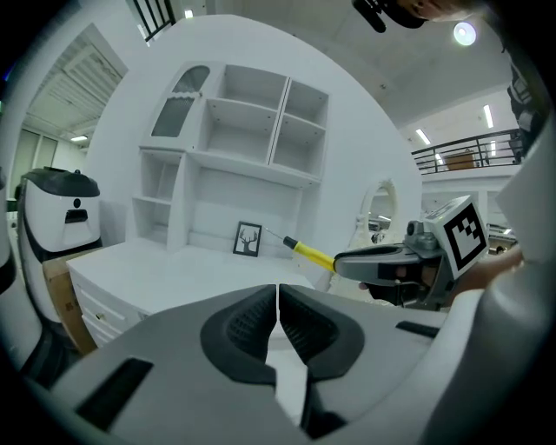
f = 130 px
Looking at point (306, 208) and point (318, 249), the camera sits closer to point (306, 208).
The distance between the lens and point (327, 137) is 67.7 cm.
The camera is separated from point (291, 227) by 93.4 cm.
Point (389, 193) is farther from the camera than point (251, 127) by 38.9 cm.
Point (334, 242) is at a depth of 103.6 cm.
